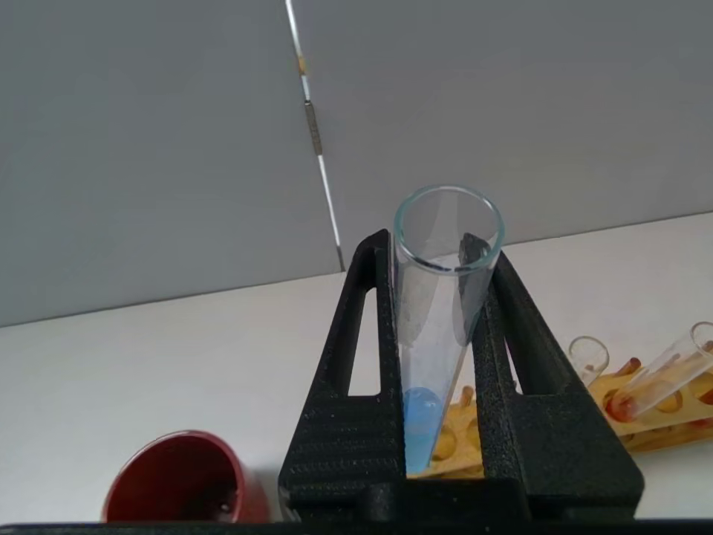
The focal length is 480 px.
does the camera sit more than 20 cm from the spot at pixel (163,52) yes
